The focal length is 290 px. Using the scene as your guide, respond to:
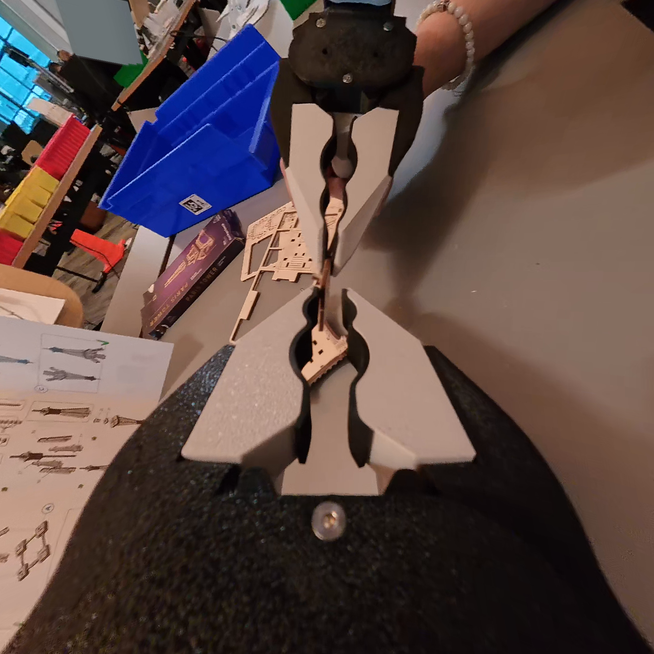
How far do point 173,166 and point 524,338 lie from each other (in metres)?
0.422

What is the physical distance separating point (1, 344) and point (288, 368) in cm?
33.0

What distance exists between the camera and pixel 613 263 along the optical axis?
6.14 inches

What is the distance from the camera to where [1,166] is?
5.480 feet

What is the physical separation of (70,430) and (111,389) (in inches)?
1.91

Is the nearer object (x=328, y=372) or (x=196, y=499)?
(x=196, y=499)

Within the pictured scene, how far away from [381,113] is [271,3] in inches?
40.78

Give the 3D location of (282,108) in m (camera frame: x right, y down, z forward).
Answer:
(-0.026, -0.131, 0.172)

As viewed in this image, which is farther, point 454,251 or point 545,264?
point 454,251

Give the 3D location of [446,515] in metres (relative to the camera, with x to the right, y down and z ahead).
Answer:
(0.021, 0.033, 0.051)

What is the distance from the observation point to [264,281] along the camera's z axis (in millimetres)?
325

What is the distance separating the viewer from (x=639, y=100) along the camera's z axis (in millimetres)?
179

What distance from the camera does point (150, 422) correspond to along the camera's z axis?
72 millimetres

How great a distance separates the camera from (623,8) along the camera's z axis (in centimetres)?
20.9

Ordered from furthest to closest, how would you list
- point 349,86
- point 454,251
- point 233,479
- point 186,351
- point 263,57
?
point 263,57
point 186,351
point 454,251
point 349,86
point 233,479

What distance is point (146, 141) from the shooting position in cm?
52.8

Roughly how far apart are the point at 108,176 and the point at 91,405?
2.078m

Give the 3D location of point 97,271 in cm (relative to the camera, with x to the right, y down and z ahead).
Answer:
(-254.9, -62.6, 328.3)

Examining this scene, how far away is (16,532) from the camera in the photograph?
260 mm

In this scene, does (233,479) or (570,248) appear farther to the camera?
(570,248)

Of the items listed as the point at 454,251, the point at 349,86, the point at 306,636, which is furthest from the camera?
the point at 454,251

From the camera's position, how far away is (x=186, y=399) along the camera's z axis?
0.256 ft

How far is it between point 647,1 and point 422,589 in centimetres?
39.9
